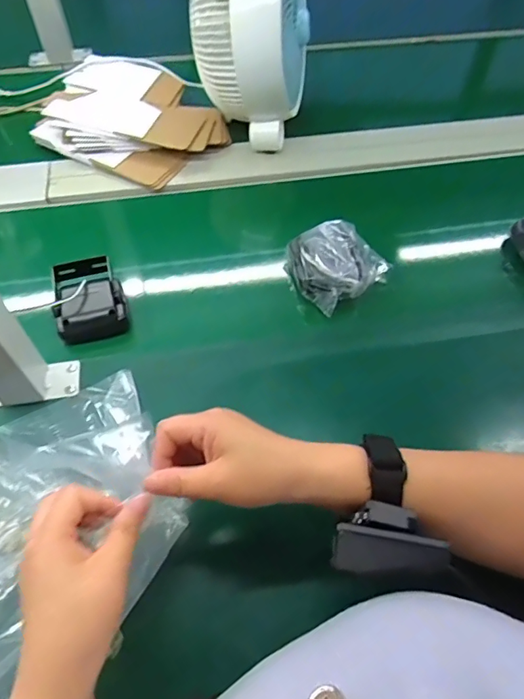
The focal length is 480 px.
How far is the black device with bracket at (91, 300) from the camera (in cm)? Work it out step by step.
Edges: (80, 259), (97, 340)
Real size ≈ 8.9 cm
Apparent size = sqrt((97 - 80)^2 + (340 - 259)^2) = 83 px
Distance from the camera = focal length * real size / apparent size = 480 * 8.9 / 83 = 51.5 cm
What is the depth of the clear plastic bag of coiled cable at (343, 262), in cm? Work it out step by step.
Edges: (295, 290), (366, 242)
Real size ≈ 9.6 cm
Apparent size = sqrt((366 - 295)^2 + (290 - 242)^2) = 86 px
Distance from the camera = focal length * real size / apparent size = 480 * 9.6 / 86 = 53.6 cm
